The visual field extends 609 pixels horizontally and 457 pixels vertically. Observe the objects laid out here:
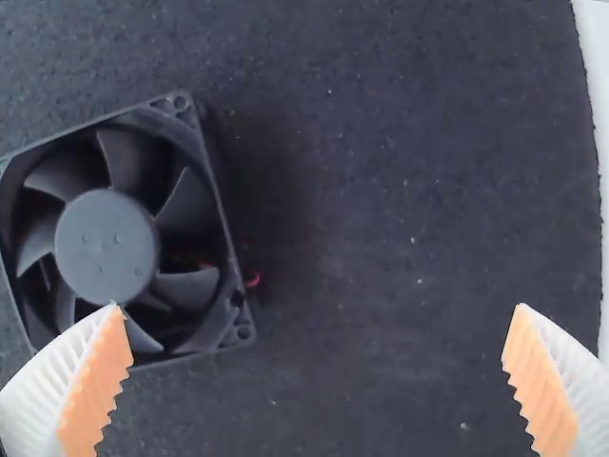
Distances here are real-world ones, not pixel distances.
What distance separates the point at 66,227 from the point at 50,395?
0.091 m

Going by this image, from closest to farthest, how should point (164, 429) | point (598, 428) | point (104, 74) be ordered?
1. point (598, 428)
2. point (104, 74)
3. point (164, 429)

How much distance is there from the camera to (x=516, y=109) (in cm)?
21.0

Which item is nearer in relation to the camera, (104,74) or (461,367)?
(104,74)

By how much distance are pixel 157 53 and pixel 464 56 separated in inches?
5.13

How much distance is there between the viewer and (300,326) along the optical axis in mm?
215

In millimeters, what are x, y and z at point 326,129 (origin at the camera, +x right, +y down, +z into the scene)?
(6, -44, 206)

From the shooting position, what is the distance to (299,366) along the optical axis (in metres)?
0.218

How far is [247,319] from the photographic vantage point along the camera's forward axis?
0.179 meters

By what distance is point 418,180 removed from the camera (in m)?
0.211

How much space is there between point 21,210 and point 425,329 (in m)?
0.176

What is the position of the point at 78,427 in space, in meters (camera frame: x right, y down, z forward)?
(-0.049, 0.040, 0.094)

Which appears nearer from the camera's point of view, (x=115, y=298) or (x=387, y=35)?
(x=115, y=298)

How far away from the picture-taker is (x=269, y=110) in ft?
0.666

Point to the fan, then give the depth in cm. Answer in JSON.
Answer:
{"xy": [125, 243], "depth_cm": 17.2}

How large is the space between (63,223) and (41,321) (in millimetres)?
48

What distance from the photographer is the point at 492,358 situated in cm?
22.4

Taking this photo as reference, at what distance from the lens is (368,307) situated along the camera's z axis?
0.216 meters
